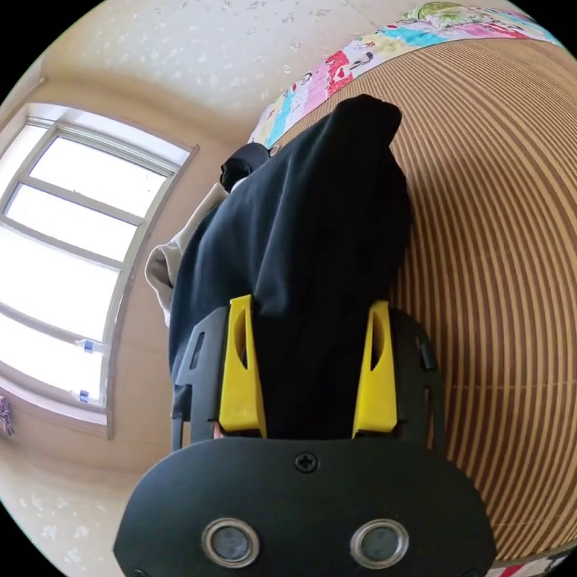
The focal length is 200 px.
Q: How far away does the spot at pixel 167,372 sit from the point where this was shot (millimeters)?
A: Close to 933 mm.
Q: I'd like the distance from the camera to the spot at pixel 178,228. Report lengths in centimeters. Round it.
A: It's roughly 108 cm from the lens.
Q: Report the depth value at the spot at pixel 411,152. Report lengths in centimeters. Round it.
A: That's 17 cm.
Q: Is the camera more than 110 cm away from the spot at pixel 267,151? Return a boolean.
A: false
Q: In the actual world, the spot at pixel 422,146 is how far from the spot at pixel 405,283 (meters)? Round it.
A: Around 0.16 m.
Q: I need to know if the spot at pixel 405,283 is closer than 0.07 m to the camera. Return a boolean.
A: false
